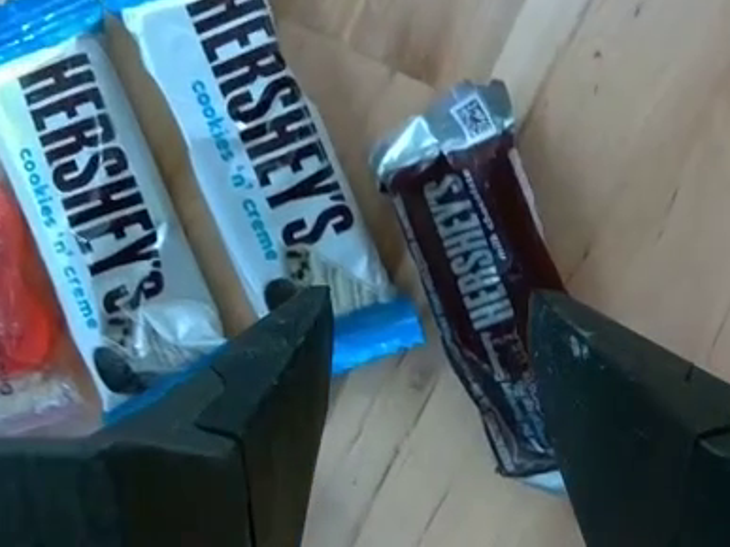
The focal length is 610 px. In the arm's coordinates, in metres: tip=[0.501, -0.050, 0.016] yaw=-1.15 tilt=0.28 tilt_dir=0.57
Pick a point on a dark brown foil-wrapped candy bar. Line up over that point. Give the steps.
Dark brown foil-wrapped candy bar: at (446, 159)
Spot straight below the gripper: (435, 304)
Offset right in the image ≈ 0.003 m
Offset up in the image ≈ 0.028 m
Image right, in the arm's axes = (cos(yaw), sin(yaw)) = (cos(-1.15), sin(-1.15)) = (0.408, -0.913)
Image up, in the arm's axes = (-sin(yaw), cos(yaw)) = (0.913, 0.408)
Move = offset right × image right + offset up × image up = 0.003 × (0.408, -0.913) + 0.028 × (0.913, 0.408) = (0.027, 0.009) m
New position = tip + move = (0.501, -0.050) + (0.027, 0.009) = (0.528, -0.041) m
Length of the move = √(0.027² + 0.009²) = 0.028 m
Lined up before the move (within 0.02 m)? 0.028 ≥ 0.02, so no
